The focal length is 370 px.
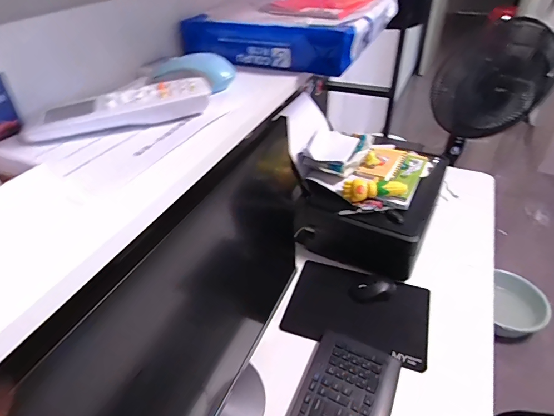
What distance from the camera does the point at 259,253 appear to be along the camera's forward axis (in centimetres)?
87.8

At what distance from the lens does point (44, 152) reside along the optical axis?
0.306m

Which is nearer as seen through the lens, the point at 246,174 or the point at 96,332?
the point at 96,332

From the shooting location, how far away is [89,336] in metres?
0.678

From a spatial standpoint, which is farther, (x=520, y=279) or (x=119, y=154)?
(x=520, y=279)

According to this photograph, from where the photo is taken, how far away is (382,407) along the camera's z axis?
2.081 feet

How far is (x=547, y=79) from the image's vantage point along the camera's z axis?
151.5 centimetres

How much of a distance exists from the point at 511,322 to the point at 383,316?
1266 mm

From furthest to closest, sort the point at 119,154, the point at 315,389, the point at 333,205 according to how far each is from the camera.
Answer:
the point at 333,205
the point at 315,389
the point at 119,154

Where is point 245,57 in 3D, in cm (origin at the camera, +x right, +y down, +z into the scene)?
(-3.9, -18.8, 46.5)

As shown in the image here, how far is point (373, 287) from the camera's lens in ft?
2.688

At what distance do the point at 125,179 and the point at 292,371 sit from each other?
0.541 meters

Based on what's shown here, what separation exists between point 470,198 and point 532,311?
3.134ft

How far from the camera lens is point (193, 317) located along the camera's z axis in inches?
30.67

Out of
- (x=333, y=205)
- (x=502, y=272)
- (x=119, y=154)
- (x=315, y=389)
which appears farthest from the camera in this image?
(x=502, y=272)

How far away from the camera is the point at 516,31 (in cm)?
133.8

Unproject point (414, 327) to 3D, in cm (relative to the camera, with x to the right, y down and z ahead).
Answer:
(29.1, 25.4, 79.3)

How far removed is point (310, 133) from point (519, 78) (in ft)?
3.078

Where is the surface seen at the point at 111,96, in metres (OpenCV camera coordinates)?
(-0.152, -0.102, 0.343)

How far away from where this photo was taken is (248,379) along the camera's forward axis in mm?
678

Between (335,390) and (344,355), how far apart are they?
7.0 centimetres

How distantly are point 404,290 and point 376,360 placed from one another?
0.631ft

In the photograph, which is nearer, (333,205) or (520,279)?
(333,205)
